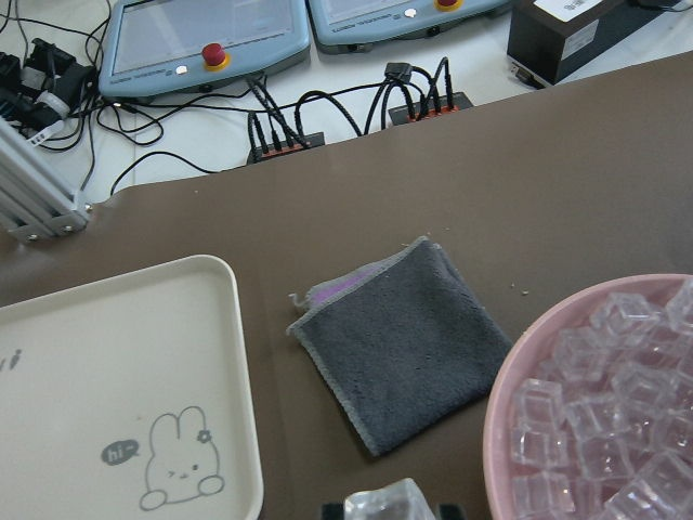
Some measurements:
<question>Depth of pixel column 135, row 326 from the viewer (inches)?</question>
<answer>approximately 16.1 in</answer>
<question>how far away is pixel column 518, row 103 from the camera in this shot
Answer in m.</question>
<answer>approximately 0.462 m</answer>
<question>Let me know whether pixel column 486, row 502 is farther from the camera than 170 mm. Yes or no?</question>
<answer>yes</answer>
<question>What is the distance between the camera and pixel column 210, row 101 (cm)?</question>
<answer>approximately 67.8 cm</answer>
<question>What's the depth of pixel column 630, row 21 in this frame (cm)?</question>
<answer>approximately 60.0 cm</answer>
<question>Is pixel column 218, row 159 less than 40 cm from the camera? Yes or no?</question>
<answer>no</answer>
